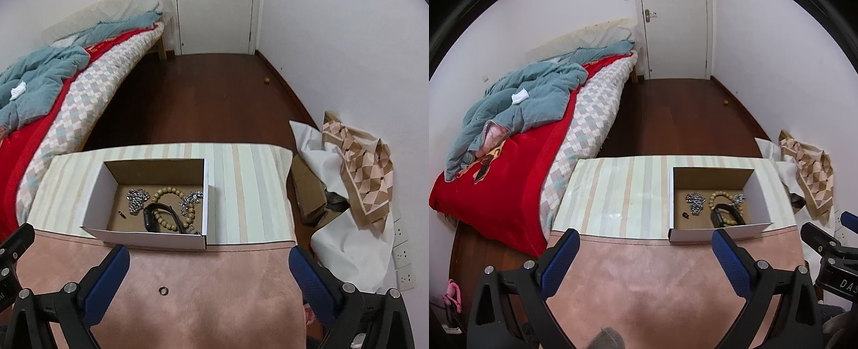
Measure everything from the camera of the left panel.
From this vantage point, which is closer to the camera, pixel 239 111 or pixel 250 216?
pixel 250 216

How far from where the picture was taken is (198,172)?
31.2 centimetres

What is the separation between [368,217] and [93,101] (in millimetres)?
1035

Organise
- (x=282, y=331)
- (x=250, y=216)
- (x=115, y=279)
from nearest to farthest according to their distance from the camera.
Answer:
1. (x=115, y=279)
2. (x=282, y=331)
3. (x=250, y=216)

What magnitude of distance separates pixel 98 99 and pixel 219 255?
65.8 cm

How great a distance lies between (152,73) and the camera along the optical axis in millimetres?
1608

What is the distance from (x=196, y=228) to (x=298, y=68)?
1364 mm

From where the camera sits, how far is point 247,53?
1.988m

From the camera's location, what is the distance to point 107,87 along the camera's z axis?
0.622 meters

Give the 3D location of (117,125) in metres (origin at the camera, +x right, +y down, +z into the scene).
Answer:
(-0.639, -0.333, 1.132)

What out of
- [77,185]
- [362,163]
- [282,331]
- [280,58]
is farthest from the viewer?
[280,58]

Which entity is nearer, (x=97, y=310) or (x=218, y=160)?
(x=97, y=310)

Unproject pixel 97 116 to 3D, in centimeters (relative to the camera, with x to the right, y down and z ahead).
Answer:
(-40.7, -21.5, 56.7)

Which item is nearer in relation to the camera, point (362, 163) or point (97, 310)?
point (97, 310)

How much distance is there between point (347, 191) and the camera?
0.596m

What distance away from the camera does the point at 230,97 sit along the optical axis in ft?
4.355

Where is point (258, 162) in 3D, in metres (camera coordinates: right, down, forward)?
(0.089, -0.026, 0.377)

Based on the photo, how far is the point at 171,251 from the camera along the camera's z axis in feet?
0.888

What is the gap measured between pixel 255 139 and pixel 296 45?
0.830 metres

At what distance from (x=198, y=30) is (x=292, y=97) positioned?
1.335 metres

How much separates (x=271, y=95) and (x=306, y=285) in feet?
4.984

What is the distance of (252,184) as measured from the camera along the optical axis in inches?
13.60

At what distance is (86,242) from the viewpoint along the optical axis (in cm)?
26.7
